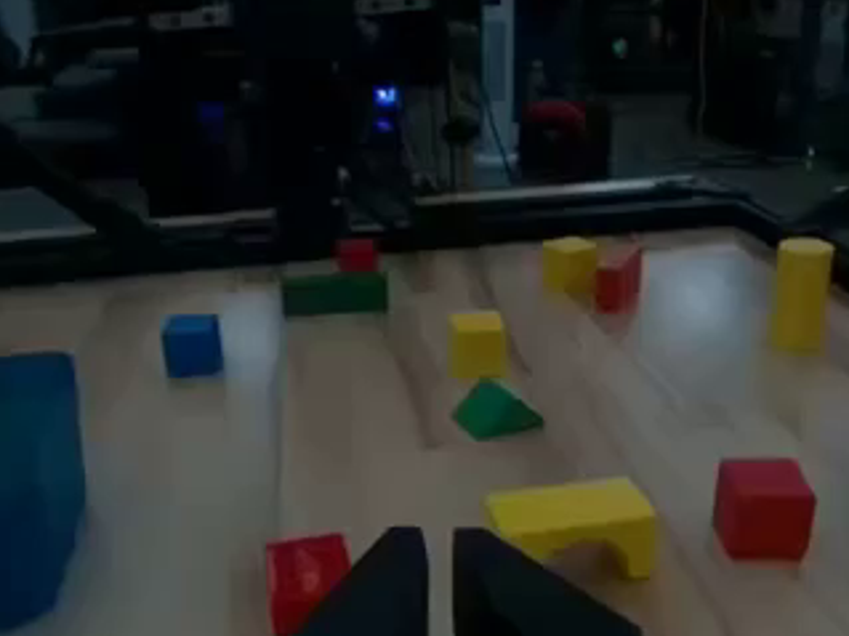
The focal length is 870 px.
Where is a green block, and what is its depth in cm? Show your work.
Location: (336, 291)
Edges: (282, 296), (386, 291)
Size in pixels = sqrt((386 - 282)^2 + (296 - 291)^2) = 104 px
True size: about 7.3 cm
Depth = focal length * true size / size in pixels = 870 * 7.3 / 104 = 61.1 cm
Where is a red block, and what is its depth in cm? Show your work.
Location: (762, 506)
Edges: (765, 461), (765, 557)
Size in pixels = 557 - 461 = 96 px
True size: about 3.8 cm
Depth = focal length * true size / size in pixels = 870 * 3.8 / 96 = 34.4 cm
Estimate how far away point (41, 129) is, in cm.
103.2
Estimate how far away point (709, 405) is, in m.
0.459
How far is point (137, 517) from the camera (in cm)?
40.0
